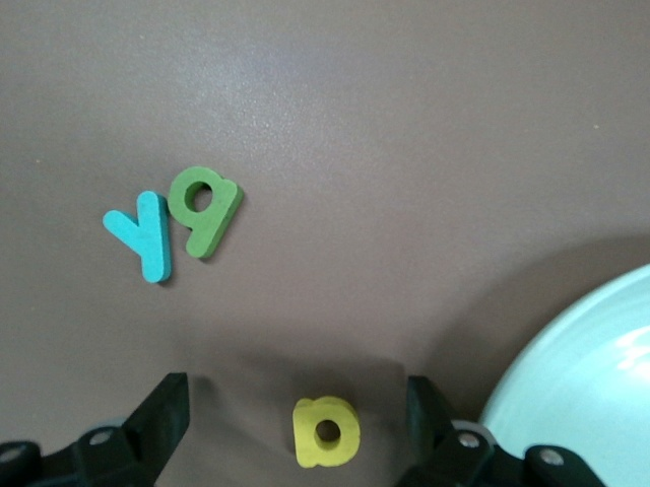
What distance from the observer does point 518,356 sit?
0.152 metres

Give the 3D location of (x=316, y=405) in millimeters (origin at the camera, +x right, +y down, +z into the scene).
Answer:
(-4, 61, 149)

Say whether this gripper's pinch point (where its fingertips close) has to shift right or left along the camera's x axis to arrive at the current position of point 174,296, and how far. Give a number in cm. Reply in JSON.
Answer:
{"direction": "left", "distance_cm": 5.0}

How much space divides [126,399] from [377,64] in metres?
0.168

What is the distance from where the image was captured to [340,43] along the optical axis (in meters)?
0.156

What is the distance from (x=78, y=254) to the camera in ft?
0.518

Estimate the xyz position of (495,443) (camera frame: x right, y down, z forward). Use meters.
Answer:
(0.045, 0.054, 0.106)

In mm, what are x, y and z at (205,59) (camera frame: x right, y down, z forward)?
(-49, -75, 157)

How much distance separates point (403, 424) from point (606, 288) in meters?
0.087

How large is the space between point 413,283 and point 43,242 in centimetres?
15.0

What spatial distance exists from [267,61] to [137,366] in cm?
13.3

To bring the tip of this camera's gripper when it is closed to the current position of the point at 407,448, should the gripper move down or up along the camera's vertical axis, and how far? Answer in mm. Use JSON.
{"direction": "down", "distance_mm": 20}

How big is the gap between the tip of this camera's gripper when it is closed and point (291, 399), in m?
0.009

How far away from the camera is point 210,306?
15.6 centimetres

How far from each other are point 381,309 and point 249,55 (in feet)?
0.375

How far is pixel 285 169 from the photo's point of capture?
0.512 feet

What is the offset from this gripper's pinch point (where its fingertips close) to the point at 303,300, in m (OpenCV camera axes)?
(0.001, -0.038, -0.008)

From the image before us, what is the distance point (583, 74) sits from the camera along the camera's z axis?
153 mm

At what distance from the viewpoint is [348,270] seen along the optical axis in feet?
0.508

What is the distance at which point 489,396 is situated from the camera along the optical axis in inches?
5.98

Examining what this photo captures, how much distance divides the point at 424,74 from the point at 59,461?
0.174 m

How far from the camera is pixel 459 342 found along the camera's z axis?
153 millimetres
